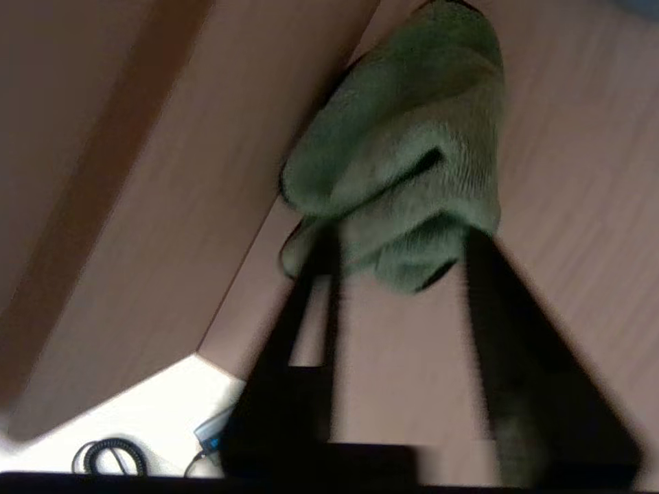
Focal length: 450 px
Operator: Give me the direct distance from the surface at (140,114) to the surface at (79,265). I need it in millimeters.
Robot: 51mm
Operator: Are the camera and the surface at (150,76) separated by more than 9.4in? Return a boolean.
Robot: False
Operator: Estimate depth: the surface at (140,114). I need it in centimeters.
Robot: 14cm
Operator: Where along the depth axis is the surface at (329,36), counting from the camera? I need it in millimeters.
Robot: 232mm
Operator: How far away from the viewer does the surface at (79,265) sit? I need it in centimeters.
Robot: 14cm
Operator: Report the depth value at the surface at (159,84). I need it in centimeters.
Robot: 14cm
